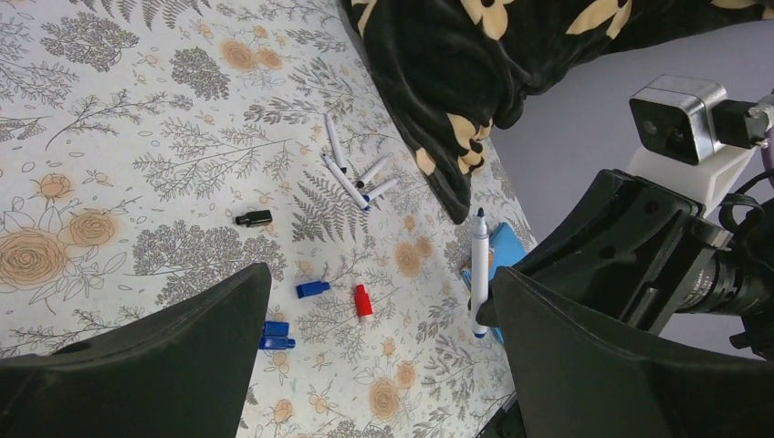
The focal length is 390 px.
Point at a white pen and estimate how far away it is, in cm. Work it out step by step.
Position in the image: (339, 175)
Edges: (323, 154), (367, 209)
Size in pixels = sqrt((367 - 323)^2 + (209 - 154)^2) = 70 px
Physical size ≈ 8.5 cm
Depth = focal length * physical size / size in pixels = 390 * 8.5 / 70 = 47.4 cm
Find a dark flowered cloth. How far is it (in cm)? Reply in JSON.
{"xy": [465, 55], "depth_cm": 56.4}
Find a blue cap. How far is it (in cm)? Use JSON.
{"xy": [310, 289], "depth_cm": 39.1}
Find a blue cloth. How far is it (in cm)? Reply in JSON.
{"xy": [507, 248], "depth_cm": 65.0}
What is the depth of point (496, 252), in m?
0.619
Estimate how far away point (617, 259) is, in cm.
21.3
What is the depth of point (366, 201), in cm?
48.5
